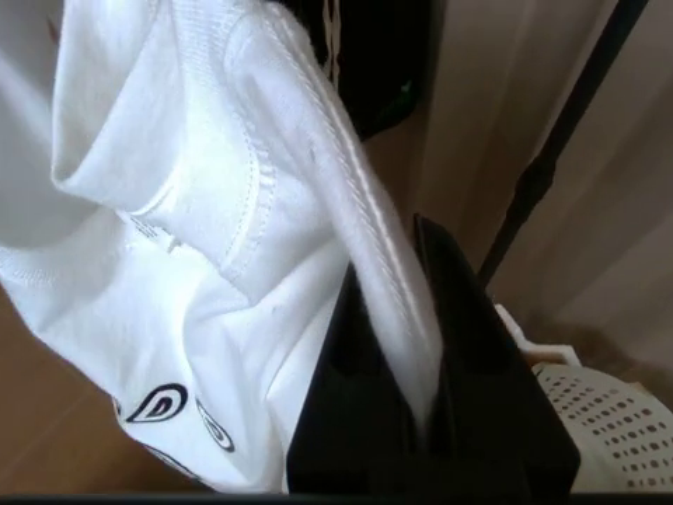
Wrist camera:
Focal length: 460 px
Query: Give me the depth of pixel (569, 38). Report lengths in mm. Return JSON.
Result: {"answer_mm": 582}
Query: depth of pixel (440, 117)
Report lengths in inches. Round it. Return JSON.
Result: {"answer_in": 32}
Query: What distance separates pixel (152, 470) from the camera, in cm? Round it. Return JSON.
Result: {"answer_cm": 107}
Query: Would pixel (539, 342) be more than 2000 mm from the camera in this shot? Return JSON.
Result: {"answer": false}
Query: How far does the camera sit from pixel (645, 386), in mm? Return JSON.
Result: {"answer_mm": 1058}
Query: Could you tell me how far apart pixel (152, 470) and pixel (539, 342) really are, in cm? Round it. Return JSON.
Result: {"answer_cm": 103}
